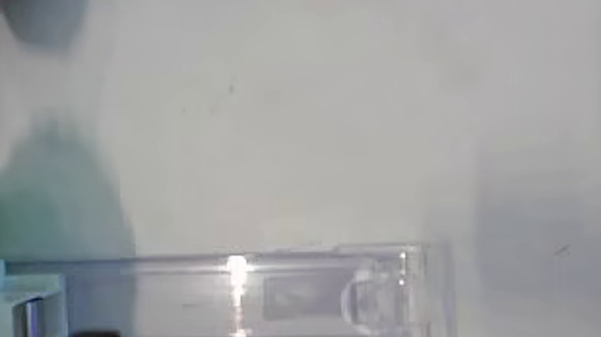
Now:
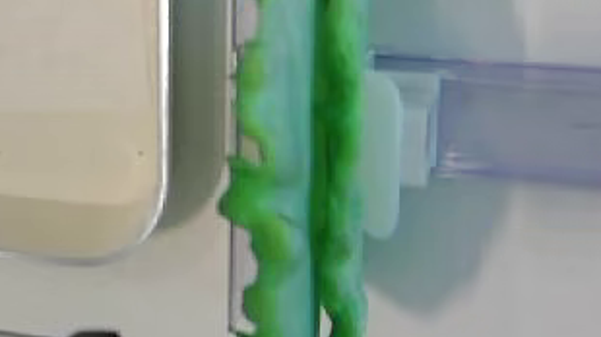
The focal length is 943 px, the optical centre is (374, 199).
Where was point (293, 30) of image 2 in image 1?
out of view
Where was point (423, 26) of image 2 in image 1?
[51, 236]
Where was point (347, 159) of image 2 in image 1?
out of view
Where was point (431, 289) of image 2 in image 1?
out of view
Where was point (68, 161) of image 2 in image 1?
out of view
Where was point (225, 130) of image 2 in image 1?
out of view
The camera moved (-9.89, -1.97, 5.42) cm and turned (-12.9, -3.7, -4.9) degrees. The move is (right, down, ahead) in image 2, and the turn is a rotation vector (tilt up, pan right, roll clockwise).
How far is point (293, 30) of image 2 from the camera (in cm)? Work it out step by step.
Same point in image 1: out of view, so can't triangulate
Depth ≈ 16.1 cm
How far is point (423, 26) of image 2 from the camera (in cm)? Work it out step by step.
Same point in image 1: (51, 236)
Lens distortion: small
Corrected for the turn = (51, 236) rotated by (12.9, 3.7, 4.9) degrees = (119, -2)
Shift in x = 119 - 423 = -304 px
Pixels from centre = 119 - 374 = -255 px
Depth = (focal length × move right - pixels from centre × move ahead) / shift = (943 × (-9.89) - (-255) × 5.42) / (-304) = (-9326.27 - (-1382.1)) / (-304) = -7944.17 / (-304) = 26.1 cm
